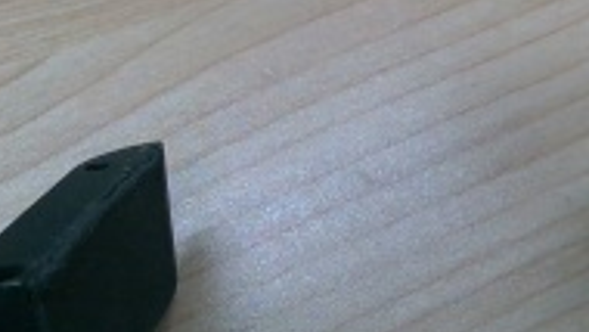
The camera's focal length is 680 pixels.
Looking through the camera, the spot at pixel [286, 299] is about 10 cm away.
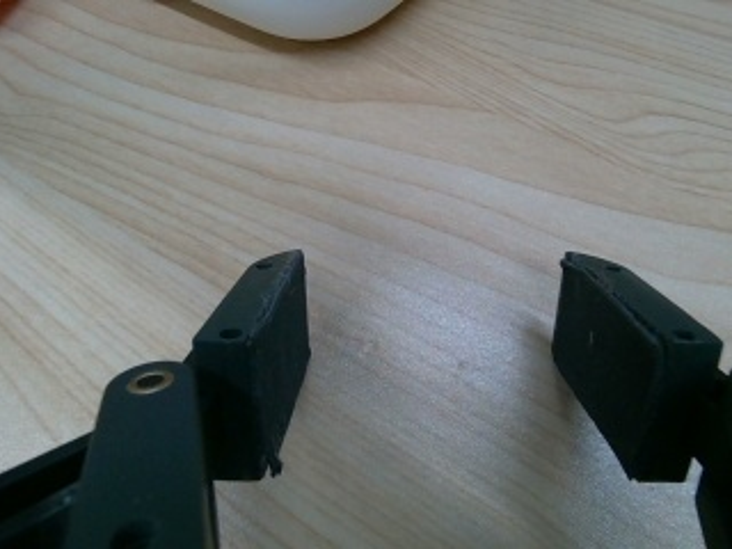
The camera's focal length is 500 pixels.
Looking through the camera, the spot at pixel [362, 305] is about 11 cm away.
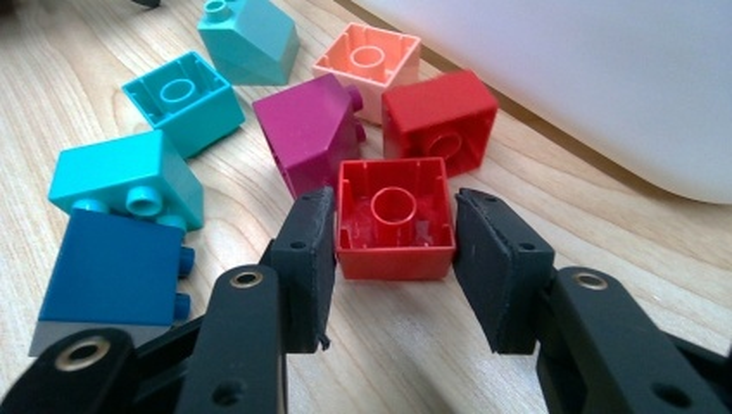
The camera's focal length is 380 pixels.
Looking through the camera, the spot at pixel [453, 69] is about 17 cm away.
